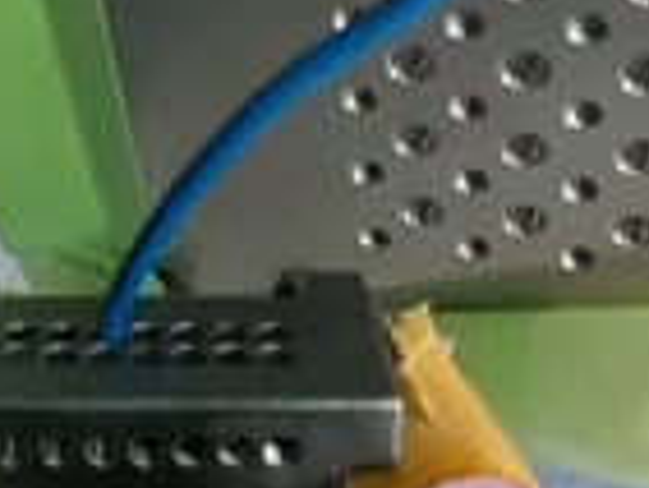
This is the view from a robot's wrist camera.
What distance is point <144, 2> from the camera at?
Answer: 26 centimeters
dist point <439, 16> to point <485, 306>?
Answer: 8 centimeters
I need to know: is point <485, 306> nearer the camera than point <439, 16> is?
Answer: nope
